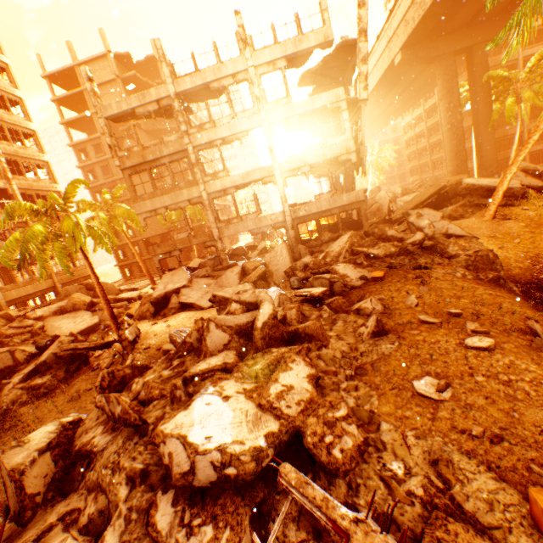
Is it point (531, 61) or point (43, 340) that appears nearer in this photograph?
point (43, 340)

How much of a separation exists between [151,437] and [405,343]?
533 centimetres

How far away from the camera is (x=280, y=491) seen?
3879 mm

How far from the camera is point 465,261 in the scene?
35.4ft

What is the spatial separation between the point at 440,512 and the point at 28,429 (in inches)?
452

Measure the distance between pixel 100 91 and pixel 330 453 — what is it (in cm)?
5094

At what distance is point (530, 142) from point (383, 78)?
26808 mm

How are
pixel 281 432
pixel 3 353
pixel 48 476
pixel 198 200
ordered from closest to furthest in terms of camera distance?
1. pixel 281 432
2. pixel 48 476
3. pixel 3 353
4. pixel 198 200

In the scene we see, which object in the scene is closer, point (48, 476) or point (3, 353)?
point (48, 476)

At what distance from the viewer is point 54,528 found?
4.37 metres

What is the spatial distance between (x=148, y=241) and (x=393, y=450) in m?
47.1

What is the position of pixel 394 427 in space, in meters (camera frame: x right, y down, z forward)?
(1.98, 2.52, 4.39)

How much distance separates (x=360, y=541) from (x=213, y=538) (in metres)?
2.05

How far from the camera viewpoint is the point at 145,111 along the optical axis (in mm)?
17203

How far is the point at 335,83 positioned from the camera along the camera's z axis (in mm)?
21047

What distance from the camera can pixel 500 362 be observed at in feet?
16.0

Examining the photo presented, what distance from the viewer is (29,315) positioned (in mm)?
18562

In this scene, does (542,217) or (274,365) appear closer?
(274,365)

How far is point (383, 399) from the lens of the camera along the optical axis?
4.95 metres

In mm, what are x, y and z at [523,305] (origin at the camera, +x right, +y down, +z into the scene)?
(6969, 949, 7496)

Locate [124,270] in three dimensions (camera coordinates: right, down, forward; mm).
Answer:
(-23822, -206, 43938)

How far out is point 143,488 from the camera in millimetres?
4258

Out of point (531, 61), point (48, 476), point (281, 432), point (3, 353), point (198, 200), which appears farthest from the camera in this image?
point (531, 61)
